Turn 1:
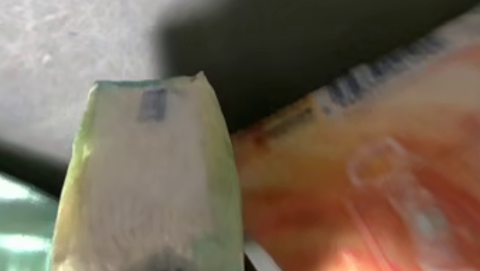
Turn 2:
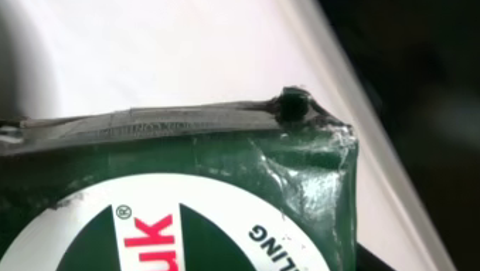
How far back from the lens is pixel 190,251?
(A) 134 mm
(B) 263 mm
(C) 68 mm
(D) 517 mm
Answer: C
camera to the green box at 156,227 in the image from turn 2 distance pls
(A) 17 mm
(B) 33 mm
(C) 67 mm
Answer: C
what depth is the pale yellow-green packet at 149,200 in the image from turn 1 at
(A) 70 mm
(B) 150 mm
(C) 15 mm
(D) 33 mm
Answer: A
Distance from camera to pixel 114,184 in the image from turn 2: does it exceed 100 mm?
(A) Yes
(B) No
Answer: B
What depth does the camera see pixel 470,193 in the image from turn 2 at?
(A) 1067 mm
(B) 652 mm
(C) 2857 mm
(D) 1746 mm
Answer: B
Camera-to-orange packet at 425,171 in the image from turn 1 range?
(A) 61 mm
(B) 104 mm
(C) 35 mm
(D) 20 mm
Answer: B
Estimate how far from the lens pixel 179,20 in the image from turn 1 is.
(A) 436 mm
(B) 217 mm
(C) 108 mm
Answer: C
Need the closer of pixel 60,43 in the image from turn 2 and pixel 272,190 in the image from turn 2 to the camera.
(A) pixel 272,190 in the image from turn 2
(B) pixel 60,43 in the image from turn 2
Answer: A
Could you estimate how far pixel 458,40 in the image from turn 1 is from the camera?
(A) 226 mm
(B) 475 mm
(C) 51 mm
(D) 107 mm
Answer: D
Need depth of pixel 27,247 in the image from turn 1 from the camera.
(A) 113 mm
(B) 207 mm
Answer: A
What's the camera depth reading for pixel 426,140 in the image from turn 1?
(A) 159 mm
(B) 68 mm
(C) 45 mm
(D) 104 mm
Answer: D
